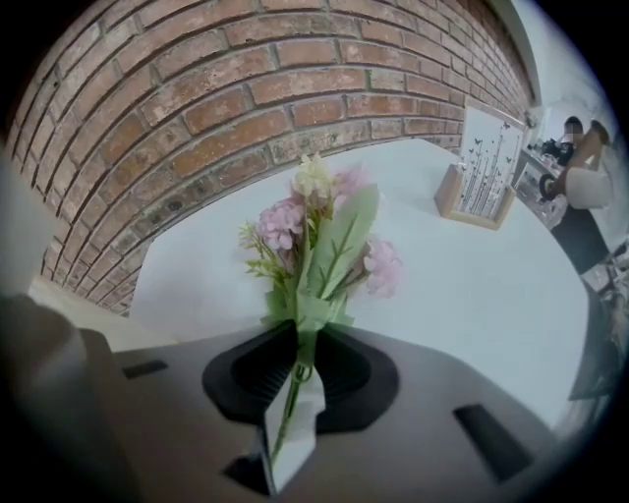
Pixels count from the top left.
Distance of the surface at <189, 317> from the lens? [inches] around 5.6 inches
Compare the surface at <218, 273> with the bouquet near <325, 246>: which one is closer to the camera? the bouquet near <325, 246>
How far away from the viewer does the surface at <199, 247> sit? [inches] around 8.3 inches
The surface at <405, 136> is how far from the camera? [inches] around 12.2 inches
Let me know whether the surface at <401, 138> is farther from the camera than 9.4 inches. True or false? true
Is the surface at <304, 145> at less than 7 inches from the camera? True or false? false
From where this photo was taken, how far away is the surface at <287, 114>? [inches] around 8.4 inches
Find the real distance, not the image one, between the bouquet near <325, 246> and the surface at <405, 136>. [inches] around 18.1 inches
